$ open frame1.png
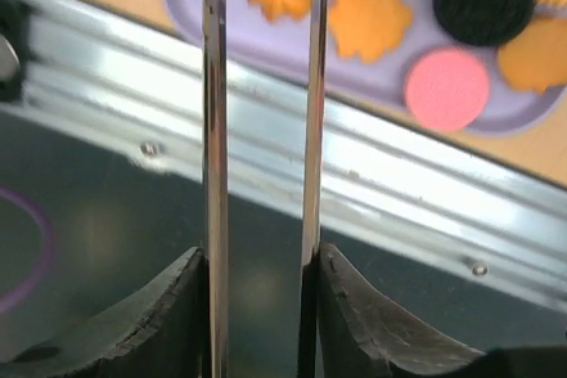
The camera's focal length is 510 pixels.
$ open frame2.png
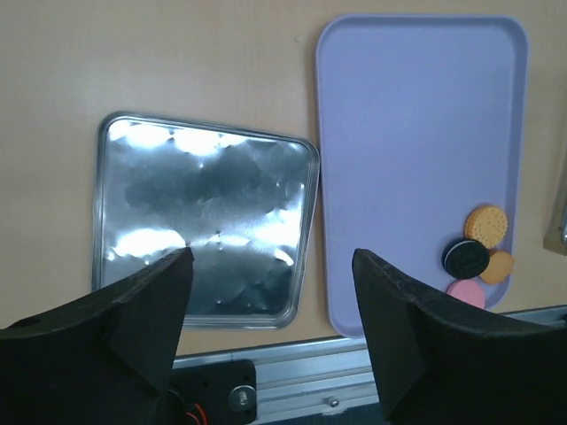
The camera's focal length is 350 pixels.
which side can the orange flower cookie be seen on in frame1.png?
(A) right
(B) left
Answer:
(A)
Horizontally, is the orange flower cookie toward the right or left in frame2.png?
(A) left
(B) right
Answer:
(B)
